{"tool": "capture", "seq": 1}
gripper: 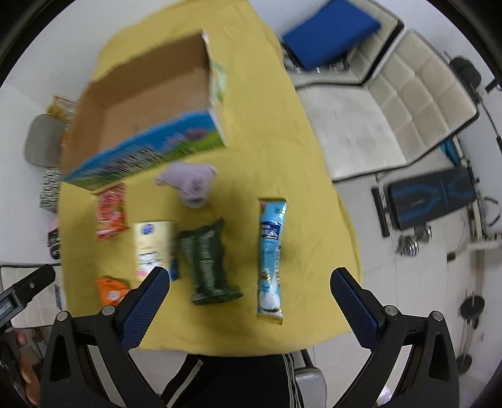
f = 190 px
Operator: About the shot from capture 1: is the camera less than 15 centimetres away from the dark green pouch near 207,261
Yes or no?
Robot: No
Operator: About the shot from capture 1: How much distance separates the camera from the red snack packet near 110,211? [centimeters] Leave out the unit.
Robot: 29.4
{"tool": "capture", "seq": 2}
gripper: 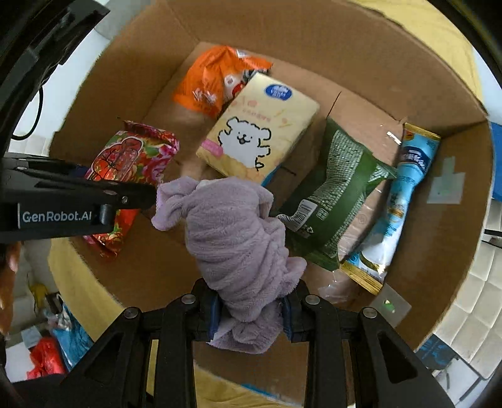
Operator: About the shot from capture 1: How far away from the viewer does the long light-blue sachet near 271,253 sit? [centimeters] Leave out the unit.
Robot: 25.4
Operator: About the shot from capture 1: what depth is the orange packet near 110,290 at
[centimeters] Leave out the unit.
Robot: 25.0
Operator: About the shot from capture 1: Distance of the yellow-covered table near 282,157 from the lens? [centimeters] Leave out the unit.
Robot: 29.1
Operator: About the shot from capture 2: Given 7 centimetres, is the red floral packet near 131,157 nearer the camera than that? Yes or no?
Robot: No
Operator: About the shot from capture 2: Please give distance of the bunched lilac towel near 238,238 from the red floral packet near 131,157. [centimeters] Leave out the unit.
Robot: 11.5
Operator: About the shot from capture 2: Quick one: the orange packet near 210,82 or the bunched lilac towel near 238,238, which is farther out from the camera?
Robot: orange packet
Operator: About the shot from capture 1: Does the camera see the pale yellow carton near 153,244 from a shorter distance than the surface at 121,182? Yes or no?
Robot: Yes
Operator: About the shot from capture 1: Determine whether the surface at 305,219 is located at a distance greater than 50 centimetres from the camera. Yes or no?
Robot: No
